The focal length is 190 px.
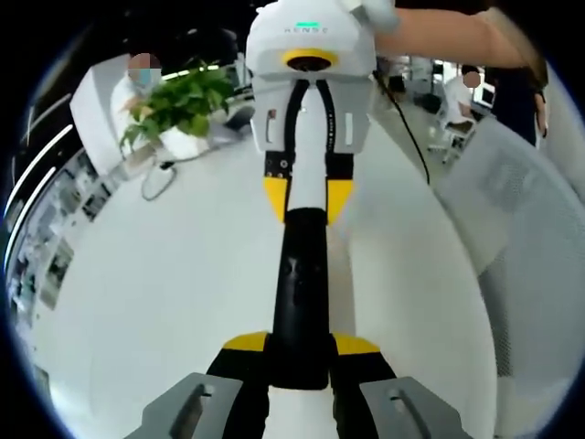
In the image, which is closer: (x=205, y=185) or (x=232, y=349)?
(x=232, y=349)

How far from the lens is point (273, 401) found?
12.2 centimetres

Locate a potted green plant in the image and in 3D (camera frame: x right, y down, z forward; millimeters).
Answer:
(178, 101), at (-318, -346, 330)

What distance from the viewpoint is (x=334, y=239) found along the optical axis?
0.23 metres

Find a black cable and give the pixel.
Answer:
(408, 127)

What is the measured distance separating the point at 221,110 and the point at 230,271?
0.49m

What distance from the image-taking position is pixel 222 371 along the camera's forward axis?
58 mm

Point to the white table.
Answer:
[164,303]

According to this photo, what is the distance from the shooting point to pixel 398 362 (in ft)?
0.42

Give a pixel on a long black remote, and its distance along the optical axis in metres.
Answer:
[299,293], 0.127 metres

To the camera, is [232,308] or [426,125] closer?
[232,308]

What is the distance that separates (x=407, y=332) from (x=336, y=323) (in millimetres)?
69

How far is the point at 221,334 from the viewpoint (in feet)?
0.56

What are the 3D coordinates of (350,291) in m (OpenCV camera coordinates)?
(0.047, 0.055, 0.182)

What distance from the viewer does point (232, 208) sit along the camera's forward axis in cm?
29.6

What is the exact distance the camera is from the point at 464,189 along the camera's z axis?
24.7 cm

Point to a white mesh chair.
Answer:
[522,230]

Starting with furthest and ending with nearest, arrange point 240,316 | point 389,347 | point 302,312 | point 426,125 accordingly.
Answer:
point 426,125, point 240,316, point 389,347, point 302,312

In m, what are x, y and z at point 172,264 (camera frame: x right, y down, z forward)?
(-0.194, 0.043, 0.240)

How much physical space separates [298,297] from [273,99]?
148 mm

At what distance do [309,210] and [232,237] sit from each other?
0.425 ft

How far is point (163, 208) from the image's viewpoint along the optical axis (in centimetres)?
35.0
